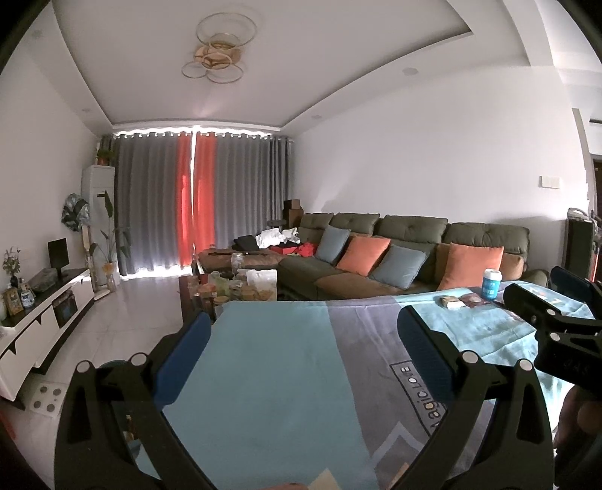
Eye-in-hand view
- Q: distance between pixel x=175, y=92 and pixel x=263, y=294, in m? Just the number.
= 2.585
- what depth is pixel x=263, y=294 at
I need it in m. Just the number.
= 1.239
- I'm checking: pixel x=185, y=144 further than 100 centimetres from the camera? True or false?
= true
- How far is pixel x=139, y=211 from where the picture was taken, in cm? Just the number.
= 291.6
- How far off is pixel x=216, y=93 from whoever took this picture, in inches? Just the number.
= 89.6
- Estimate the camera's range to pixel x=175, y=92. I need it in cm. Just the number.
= 200.2
